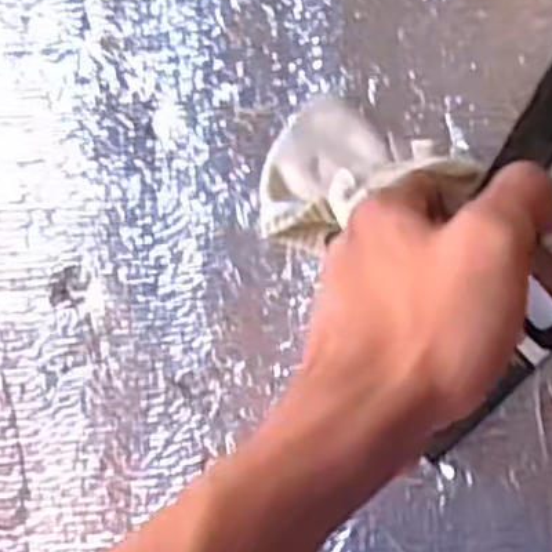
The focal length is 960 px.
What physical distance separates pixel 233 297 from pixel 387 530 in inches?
4.89

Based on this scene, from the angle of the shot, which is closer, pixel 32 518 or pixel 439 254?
pixel 439 254

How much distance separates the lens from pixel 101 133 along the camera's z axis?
1.483 ft

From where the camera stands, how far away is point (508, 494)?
0.42 m

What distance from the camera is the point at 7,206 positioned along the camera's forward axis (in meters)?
0.45

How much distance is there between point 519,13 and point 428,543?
250 millimetres

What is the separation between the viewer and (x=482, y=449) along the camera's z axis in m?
0.43

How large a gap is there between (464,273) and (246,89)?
0.648 feet

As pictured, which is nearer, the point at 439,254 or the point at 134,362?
the point at 439,254

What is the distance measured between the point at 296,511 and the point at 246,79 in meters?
0.24

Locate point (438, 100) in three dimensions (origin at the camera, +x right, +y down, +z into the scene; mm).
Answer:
(77, -83, 452)

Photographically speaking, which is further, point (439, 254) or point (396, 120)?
point (396, 120)

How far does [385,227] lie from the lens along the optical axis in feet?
1.06

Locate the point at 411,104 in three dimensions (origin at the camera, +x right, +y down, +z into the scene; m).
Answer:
(0.064, -0.081, 0.452)

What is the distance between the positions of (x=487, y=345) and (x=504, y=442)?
0.15 m

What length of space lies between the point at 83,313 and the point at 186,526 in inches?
7.83

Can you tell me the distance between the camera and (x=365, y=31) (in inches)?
18.04

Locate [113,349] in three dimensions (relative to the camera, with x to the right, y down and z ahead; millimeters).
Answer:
(-73, 33, 435)

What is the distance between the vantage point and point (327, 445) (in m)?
0.28

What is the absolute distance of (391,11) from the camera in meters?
0.46

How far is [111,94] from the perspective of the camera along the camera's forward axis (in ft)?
1.50
